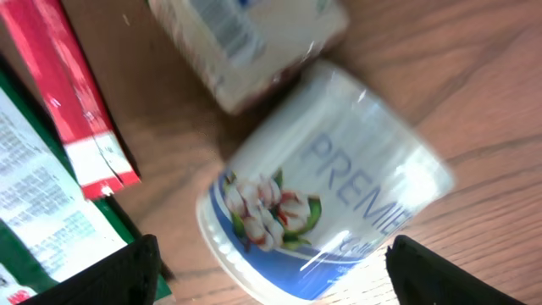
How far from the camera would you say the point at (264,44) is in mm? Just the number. 91
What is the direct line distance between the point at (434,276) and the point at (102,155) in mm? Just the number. 169
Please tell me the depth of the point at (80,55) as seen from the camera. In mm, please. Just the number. 155
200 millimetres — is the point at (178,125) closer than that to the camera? Yes.
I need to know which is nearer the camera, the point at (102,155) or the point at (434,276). point at (434,276)
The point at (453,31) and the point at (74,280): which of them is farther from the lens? point at (453,31)
